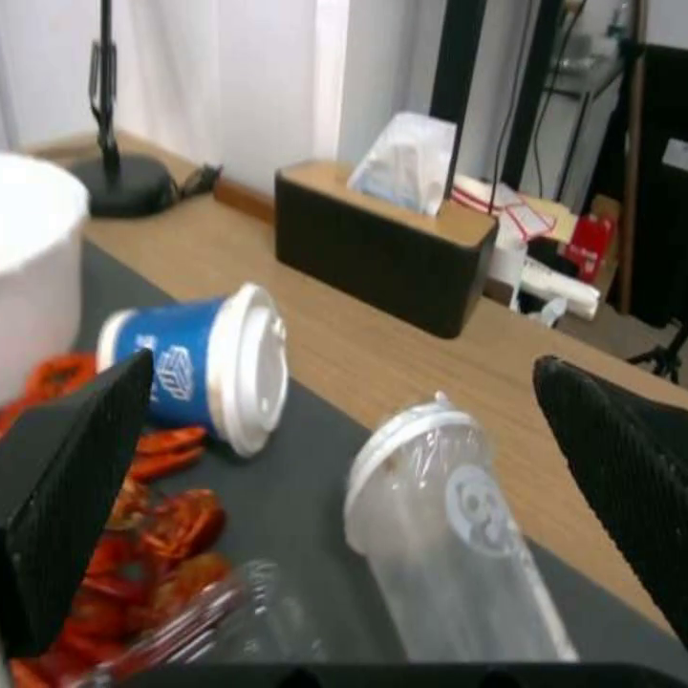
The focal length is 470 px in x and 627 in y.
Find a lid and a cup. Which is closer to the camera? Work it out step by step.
Lid: at (248, 337), depth ≈ 30.0 cm
Cup: at (430, 522), depth ≈ 22.4 cm
Depths: 22.4 < 30.0
Answer: cup
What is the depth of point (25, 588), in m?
0.070
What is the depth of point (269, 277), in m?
0.524
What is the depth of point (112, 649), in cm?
21.6
